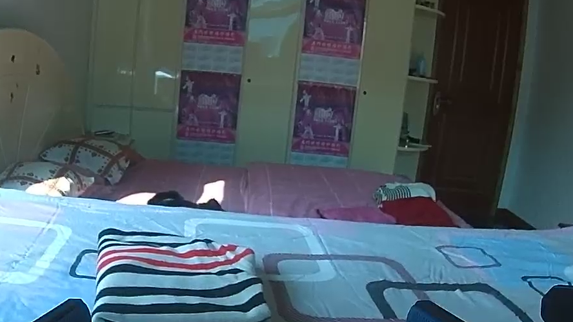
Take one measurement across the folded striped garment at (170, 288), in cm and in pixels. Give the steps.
Real size ≈ 20.3 cm
Endpoints: (96, 283), (265, 296)
Size in pixels = √((265 − 96)² + (296 − 283)²) = 169 px
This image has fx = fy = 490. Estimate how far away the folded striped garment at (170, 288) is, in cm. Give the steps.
Depth = focal length × real size / size in pixels = 490 × 20.3 / 169 = 58.9 cm
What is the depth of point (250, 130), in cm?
311.6
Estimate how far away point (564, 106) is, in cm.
303.0
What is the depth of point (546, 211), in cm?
321.0
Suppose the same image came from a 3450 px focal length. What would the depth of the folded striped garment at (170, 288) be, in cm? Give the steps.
Depth = focal length × real size / size in pixels = 3450 × 20.3 / 169 = 414.4 cm
